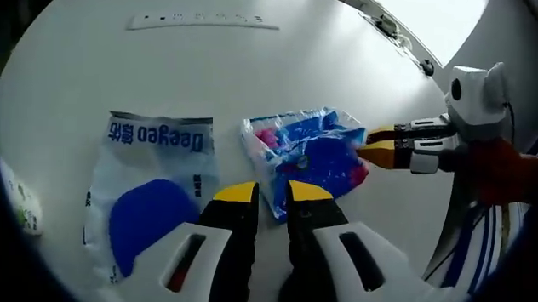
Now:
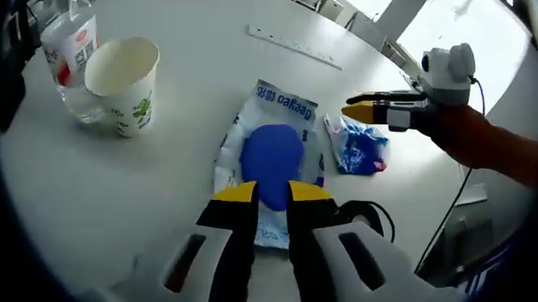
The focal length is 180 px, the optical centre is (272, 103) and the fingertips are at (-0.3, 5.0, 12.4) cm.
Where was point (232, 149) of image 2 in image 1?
[98, 240]
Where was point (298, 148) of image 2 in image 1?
[189, 209]
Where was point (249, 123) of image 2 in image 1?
[108, 194]
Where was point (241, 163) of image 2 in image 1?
[113, 253]
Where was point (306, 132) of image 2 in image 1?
[199, 178]
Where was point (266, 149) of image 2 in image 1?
[137, 226]
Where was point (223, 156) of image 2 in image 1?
[93, 253]
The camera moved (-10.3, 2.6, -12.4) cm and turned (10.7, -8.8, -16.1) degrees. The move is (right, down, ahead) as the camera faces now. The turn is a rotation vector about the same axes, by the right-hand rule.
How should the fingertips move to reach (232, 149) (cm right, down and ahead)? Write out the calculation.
Match in image 1: (98, 240)
Lens distortion: too large to triangulate
Estimated depth ≈ 17.8 cm
Right of the camera ≈ -4.1 cm
Down from the camera ≈ 4.7 cm
Offset = (right, down, depth) - fingertips = (-4.1, 4.7, 17.8) - (-0.3, 5.0, 12.4) = (-3.8, -0.3, 5.4) cm
Between the fingers? no
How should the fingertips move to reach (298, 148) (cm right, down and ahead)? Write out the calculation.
Match in image 1: (189, 209)
Lens distortion: too large to triangulate
Estimated depth ≈ 22.1 cm
Right of the camera = (x - centre x) * depth / focal length = (298 - 272) * 22.1 / 180 = 3.2 cm
Down from the camera = (y - centre y) * depth / focal length = (148 - 103) * 22.1 / 180 = 5.5 cm
Offset = (right, down, depth) - fingertips = (3.2, 5.5, 22.1) - (-0.3, 5.0, 12.4) = (3.5, 0.5, 9.7) cm
Between the fingers? no
